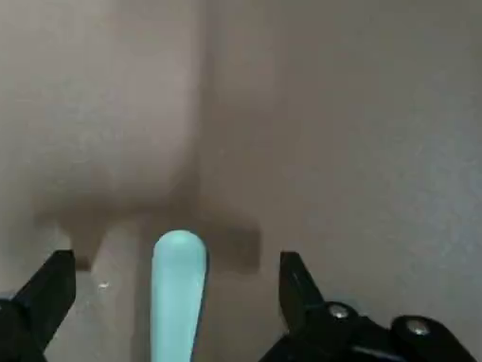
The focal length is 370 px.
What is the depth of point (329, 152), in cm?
14.9
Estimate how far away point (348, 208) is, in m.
0.152
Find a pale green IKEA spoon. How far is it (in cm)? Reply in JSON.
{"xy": [179, 253], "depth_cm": 15.1}
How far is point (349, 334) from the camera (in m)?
0.088
